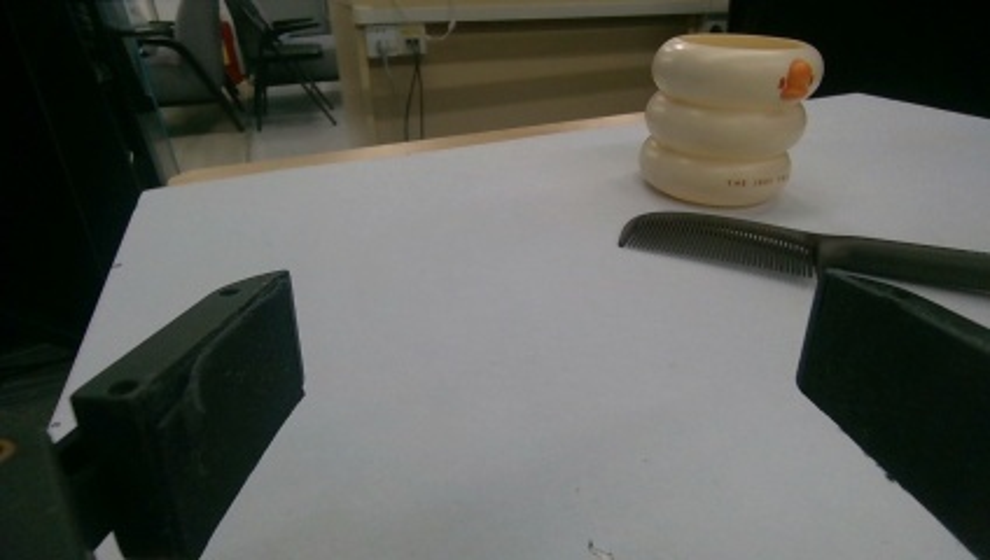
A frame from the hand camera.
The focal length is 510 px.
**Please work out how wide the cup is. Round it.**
About 10 centimetres

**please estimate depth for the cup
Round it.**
About 30 centimetres

